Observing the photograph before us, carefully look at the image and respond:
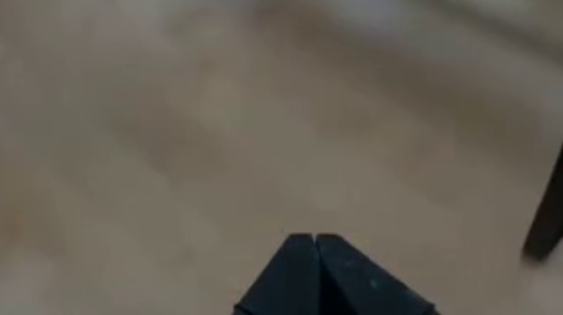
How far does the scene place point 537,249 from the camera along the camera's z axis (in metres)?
0.297

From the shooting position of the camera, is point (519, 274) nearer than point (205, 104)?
Yes

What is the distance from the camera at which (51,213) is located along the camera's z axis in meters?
0.371

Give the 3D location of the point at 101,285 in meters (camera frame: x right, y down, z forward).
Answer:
(-0.105, 0.075, 0.336)

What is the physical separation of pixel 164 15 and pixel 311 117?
0.165m

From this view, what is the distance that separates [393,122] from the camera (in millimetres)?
369

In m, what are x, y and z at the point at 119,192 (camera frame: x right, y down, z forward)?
(-0.105, 0.022, 0.371)

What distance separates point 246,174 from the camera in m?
0.364

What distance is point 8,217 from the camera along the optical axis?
37.4cm

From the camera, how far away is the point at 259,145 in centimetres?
37.5

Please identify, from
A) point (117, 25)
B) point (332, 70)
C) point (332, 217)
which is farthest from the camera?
point (117, 25)

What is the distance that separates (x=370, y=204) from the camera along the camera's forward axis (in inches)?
13.33

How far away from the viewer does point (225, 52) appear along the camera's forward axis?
42.8 centimetres

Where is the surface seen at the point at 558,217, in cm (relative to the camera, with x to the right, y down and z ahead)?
(12.3, 2.7, 26.3)

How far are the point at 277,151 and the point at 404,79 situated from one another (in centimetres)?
9.8

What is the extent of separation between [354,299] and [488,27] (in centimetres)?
16.6

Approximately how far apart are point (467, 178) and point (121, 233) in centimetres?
20.8

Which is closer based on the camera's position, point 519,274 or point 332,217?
point 519,274

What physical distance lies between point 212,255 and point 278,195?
0.053 metres

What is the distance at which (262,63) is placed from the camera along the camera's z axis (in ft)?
1.364

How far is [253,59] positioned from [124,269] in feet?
0.569

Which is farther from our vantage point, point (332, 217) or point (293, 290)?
point (332, 217)

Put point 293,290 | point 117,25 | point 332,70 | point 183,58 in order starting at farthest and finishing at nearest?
point 117,25 > point 183,58 > point 332,70 > point 293,290
